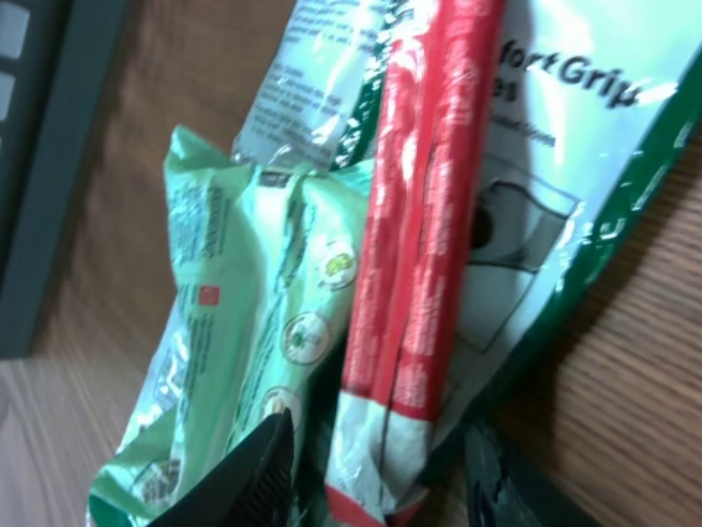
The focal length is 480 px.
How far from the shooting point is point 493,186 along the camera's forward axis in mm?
105

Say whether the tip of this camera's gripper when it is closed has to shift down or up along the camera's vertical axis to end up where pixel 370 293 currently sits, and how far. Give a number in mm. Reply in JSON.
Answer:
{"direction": "up", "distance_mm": 28}

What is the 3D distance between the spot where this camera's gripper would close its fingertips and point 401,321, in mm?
24

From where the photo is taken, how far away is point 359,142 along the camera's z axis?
138 mm

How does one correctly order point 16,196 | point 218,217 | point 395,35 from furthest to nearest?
1. point 16,196
2. point 218,217
3. point 395,35

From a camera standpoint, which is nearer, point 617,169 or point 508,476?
point 508,476

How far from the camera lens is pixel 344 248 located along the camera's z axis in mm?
116

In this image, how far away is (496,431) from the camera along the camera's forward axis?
0.081m

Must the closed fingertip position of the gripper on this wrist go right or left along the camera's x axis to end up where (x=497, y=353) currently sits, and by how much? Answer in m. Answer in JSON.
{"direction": "right", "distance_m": 0.027}

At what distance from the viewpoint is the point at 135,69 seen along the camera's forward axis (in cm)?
27.8

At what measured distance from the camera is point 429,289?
94mm

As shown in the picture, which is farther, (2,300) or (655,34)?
(2,300)

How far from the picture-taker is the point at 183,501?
0.062 m

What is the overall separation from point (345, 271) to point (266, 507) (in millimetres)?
55

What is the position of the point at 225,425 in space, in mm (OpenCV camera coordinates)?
(-33, 43, 127)

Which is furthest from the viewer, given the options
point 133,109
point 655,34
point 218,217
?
point 133,109

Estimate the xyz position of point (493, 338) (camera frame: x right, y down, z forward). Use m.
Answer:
(0.031, 0.016, 0.102)

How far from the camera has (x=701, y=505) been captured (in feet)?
0.287

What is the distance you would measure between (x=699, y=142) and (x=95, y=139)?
0.324 m

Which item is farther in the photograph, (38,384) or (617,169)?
(38,384)

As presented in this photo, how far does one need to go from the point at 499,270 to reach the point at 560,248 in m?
0.014

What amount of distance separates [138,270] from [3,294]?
14.9 centimetres

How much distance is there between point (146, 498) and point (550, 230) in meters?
0.131

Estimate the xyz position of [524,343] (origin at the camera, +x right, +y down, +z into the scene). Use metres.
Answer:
(0.038, 0.017, 0.100)

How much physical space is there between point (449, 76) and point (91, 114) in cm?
29.2

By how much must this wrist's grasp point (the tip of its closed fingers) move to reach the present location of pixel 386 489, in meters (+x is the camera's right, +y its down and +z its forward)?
(0.002, 0.012, 0.002)

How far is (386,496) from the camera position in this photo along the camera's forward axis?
97mm
